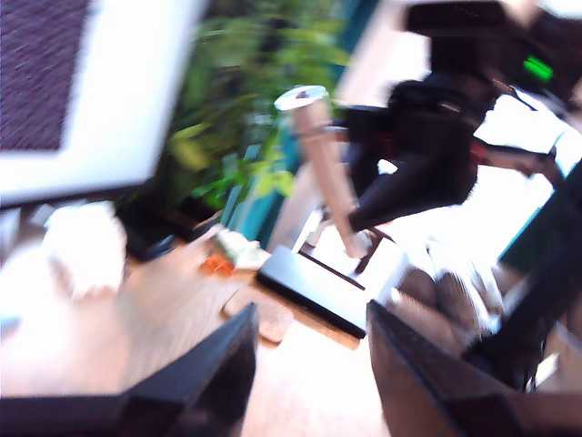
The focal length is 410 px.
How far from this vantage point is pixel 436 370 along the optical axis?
0.285 ft

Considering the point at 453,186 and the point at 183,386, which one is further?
the point at 453,186

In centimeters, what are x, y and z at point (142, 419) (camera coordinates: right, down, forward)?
(-2.3, 2.9, 6.1)

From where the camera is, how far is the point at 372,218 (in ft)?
0.78

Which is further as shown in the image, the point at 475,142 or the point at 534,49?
the point at 534,49

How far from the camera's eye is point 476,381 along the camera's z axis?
0.270 feet

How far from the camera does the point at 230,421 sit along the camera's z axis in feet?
0.33

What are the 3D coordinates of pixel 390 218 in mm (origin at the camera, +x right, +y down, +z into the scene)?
(52, -5, 239)

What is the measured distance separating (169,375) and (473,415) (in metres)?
0.06

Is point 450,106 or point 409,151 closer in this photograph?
point 409,151

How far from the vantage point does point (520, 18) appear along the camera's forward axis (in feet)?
0.97

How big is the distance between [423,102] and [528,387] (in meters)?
0.44

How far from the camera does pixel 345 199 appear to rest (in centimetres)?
23.7

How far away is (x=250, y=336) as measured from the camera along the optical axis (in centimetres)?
11.5

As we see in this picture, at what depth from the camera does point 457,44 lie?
0.931 feet

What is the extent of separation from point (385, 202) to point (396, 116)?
0.05 meters

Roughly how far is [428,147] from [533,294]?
37.4 centimetres
